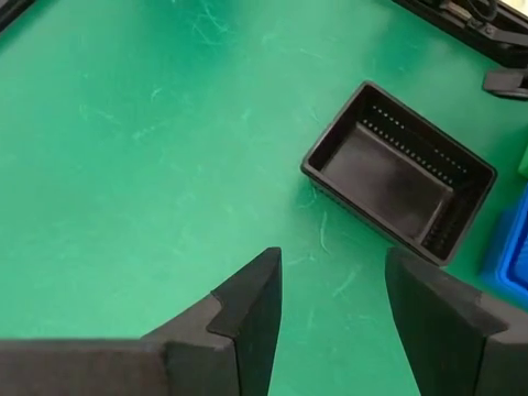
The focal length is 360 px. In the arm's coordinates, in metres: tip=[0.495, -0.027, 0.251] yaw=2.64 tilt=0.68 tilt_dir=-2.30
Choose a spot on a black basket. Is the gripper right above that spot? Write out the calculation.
Black basket: pixel (387, 164)
Where the gripper would land: (266, 297)
Offset right in the picture ≈ 0.124 m
Offset up in the picture ≈ 0.140 m
Picture right, in the arm's axes = (cos(yaw), sin(yaw)) = (cos(2.64), sin(2.64)) = (-0.877, 0.481)
Picture up, in the arm's axes = (-sin(yaw), cos(yaw)) = (-0.481, -0.877)
Move = offset right · picture right + offset up · picture up = 0.124 · (-0.877, 0.481) + 0.140 · (-0.481, -0.877) = (-0.176, -0.063) m
New position = tip + move = (0.495, -0.027) + (-0.176, -0.063) = (0.319, -0.090) m
Length of the move = √((-0.176)² + (-0.063)²) = 0.187 m
Lined up (within 0.02 m)? 0.187 ≥ 0.02, so no
